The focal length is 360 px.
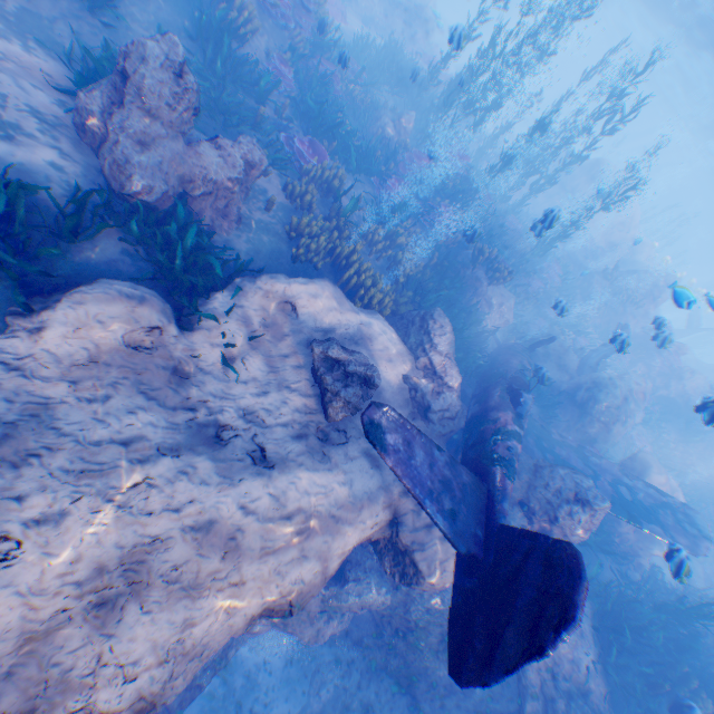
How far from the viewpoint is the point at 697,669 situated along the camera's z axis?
9266mm

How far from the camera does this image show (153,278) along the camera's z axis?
6.02m

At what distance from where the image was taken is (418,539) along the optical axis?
20.4ft

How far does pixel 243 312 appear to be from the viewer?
6430 mm

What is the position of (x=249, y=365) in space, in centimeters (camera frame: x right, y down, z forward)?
(-186, 14, 618)

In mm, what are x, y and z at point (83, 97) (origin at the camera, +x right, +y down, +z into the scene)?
(-4648, -4402, 6059)

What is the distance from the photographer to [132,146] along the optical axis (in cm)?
581

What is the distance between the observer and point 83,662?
3533mm

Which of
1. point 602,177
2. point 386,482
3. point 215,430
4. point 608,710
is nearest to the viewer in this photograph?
point 215,430

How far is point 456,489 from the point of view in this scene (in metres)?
5.41

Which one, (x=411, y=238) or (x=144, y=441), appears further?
(x=411, y=238)

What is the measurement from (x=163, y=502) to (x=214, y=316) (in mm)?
2951

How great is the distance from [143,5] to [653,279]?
2557cm

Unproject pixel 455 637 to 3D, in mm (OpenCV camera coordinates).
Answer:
(1161, 3300, 4199)

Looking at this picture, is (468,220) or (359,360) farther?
(468,220)

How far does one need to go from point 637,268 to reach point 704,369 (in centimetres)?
1042

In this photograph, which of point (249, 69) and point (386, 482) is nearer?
point (386, 482)

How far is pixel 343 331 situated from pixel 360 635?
8.77 meters

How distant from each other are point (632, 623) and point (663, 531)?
242 centimetres

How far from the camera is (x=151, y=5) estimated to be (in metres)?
8.87

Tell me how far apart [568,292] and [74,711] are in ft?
74.9

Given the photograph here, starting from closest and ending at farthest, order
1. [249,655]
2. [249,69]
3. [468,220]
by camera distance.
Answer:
[249,69]
[468,220]
[249,655]

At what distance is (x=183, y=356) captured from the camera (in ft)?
18.2
